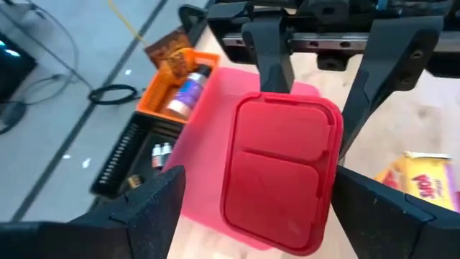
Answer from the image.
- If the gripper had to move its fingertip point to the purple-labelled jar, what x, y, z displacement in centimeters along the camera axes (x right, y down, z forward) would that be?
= (-9.8, -6.9, 30.7)
